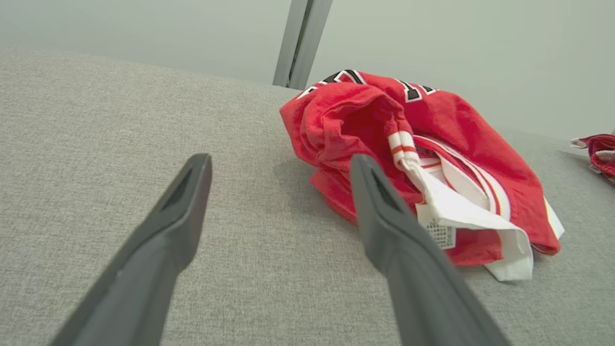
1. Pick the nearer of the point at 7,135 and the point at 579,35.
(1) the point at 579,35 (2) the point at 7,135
(2) the point at 7,135
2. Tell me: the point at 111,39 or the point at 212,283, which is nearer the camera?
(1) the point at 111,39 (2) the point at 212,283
(2) the point at 212,283
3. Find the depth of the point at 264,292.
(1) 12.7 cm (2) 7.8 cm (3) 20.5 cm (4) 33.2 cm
(3) 20.5 cm
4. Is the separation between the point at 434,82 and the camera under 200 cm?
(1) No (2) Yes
(2) Yes
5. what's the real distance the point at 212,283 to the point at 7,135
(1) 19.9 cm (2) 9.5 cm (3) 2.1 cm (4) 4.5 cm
(1) 19.9 cm
